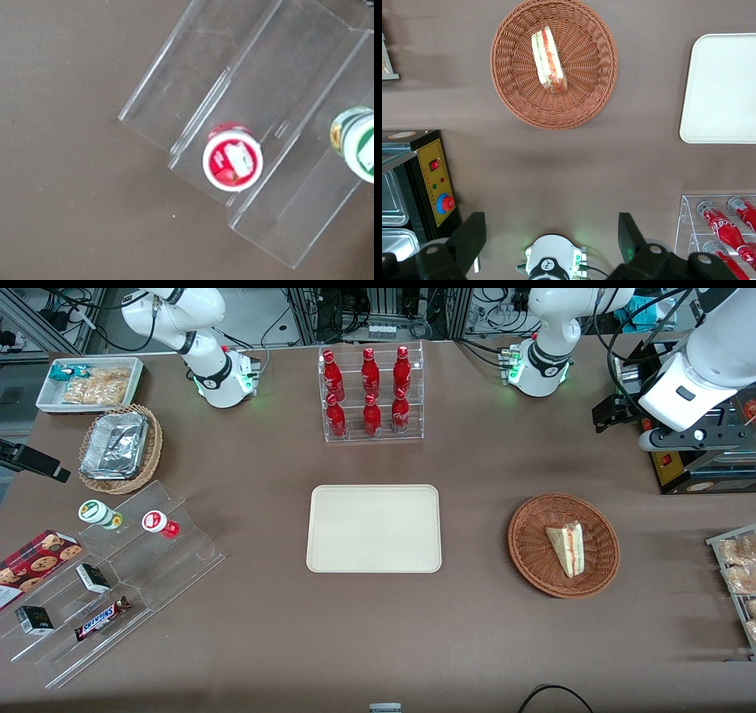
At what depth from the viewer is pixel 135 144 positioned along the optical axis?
63.1 centimetres

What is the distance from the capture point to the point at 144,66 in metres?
0.612

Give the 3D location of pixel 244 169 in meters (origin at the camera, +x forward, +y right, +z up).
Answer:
(0.422, 0.046, -0.023)

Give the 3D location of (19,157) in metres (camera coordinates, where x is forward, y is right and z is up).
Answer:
(0.642, -0.201, -0.021)

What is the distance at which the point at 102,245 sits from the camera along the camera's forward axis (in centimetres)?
65.4

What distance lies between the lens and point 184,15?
59.7 centimetres

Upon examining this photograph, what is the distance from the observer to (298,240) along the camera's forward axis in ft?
1.951

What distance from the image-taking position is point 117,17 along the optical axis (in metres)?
0.603

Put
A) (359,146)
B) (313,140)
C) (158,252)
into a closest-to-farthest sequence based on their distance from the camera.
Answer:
(359,146), (313,140), (158,252)

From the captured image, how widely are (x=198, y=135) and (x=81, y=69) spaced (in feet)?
0.513

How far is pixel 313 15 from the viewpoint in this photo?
593mm

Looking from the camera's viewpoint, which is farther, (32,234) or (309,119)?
(32,234)

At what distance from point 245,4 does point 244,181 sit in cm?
25.4

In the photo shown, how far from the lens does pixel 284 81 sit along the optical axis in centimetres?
60.9

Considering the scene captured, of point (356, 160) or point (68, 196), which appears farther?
point (68, 196)

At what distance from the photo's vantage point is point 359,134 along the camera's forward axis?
392 mm

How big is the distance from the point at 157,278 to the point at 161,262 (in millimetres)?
22

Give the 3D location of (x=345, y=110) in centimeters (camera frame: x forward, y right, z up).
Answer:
(46.4, 14.2, 2.6)

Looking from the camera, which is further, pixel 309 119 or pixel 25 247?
pixel 25 247

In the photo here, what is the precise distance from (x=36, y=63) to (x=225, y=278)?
1.126ft

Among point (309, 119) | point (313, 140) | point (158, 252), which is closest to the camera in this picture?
point (309, 119)

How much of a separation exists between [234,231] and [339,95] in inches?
8.68

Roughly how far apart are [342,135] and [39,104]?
36.7 centimetres
